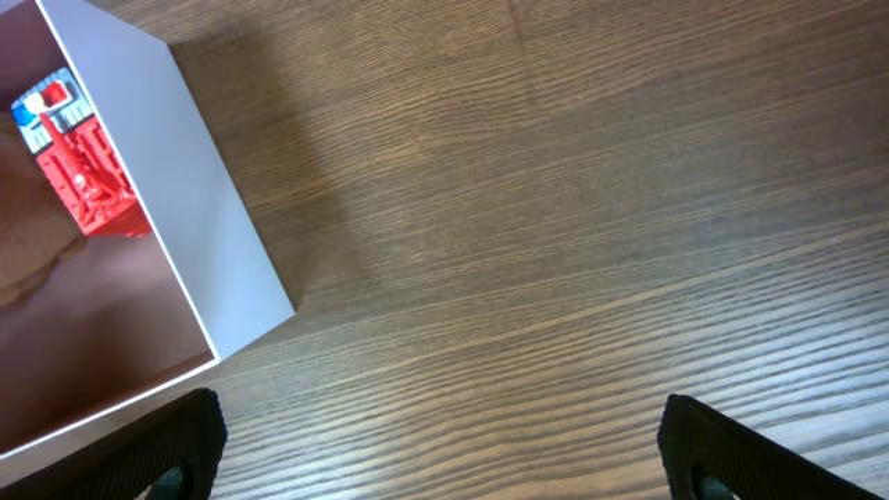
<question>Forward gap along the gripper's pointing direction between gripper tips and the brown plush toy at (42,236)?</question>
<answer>0.157 m</answer>
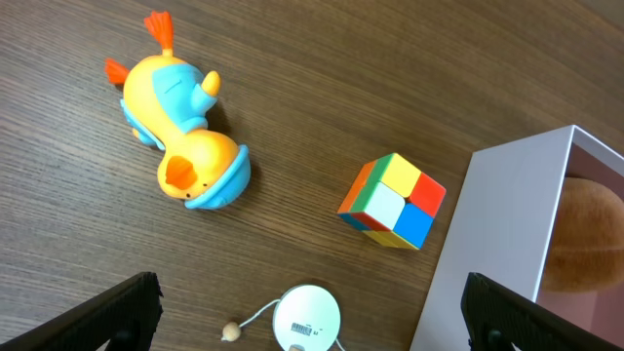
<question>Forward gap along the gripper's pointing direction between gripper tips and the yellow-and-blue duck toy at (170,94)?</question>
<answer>0.117 m</answer>
